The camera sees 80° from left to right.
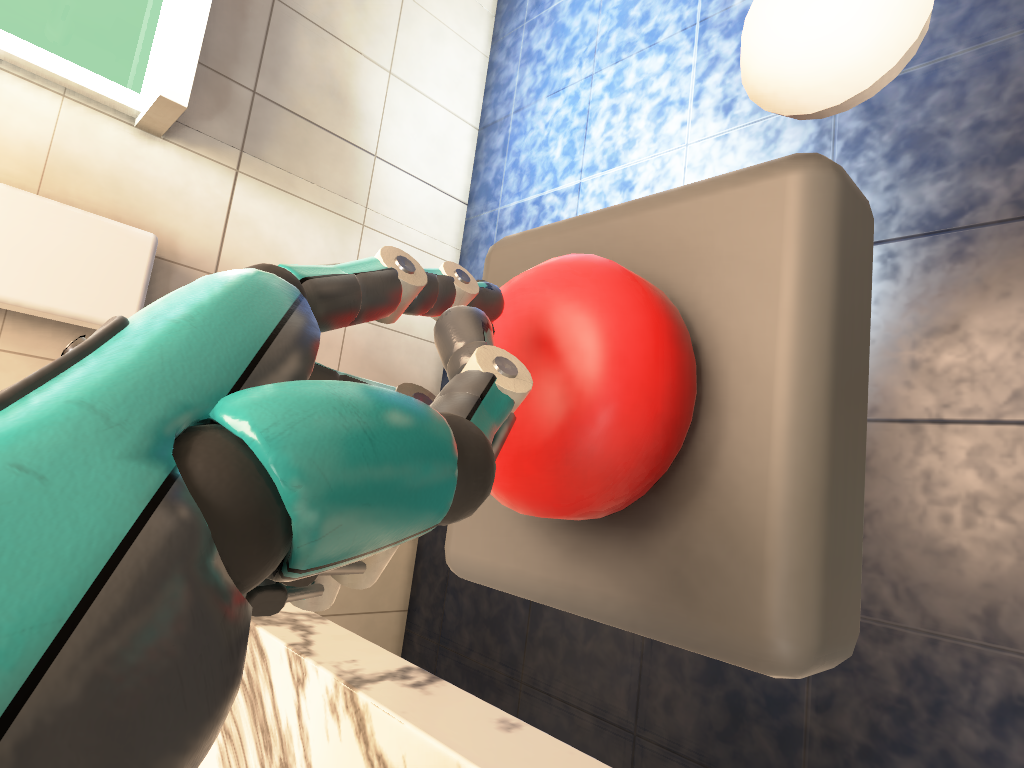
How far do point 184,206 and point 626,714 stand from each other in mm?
1377

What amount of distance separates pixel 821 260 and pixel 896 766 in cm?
103.0

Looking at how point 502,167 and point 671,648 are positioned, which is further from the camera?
point 502,167

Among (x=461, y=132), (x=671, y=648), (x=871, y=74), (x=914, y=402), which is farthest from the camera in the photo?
(x=461, y=132)

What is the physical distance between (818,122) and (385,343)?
1116mm

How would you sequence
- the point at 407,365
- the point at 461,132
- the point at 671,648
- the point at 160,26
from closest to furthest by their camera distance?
1. the point at 671,648
2. the point at 160,26
3. the point at 407,365
4. the point at 461,132

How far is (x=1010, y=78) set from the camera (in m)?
0.93

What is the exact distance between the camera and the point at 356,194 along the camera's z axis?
63.36 inches

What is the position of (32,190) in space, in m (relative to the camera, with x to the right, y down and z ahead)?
(-0.890, -0.359, 1.136)

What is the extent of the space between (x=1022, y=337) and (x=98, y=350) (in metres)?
1.10

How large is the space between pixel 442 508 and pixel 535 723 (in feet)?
4.69

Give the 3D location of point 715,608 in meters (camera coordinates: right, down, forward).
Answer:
(0.044, 0.048, 0.132)

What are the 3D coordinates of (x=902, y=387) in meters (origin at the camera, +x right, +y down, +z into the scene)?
(0.604, 0.005, 0.946)

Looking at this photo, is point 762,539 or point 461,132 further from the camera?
point 461,132

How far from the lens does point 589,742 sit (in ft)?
3.96

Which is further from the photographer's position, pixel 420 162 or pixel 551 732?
pixel 420 162

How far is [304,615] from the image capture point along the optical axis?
0.41 metres

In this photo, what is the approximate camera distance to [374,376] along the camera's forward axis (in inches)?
64.31

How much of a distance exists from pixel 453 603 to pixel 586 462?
60.65 inches

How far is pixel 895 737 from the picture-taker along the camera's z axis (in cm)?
86.5

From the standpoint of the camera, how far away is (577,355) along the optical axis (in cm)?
13.4

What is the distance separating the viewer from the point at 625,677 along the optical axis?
46.50 inches

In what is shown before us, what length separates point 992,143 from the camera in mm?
927
